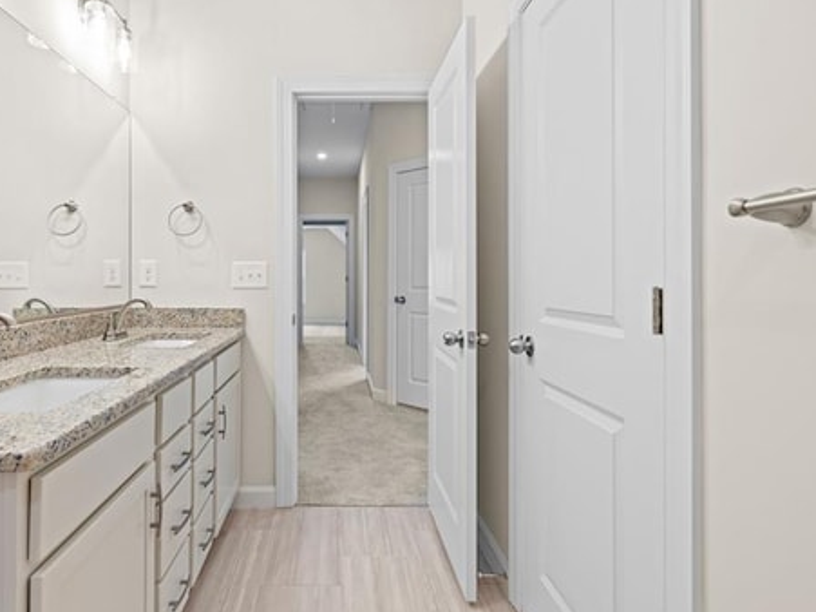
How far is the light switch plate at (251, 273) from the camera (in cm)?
265.6
